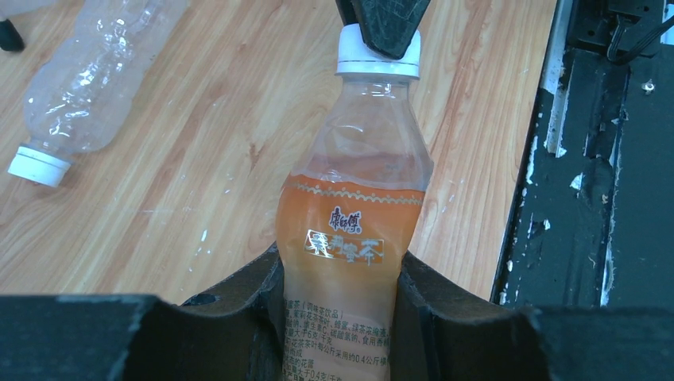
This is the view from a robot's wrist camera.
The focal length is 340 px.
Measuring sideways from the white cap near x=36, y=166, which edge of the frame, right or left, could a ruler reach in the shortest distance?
Left.
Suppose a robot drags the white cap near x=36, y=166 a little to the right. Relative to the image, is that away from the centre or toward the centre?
Toward the centre.
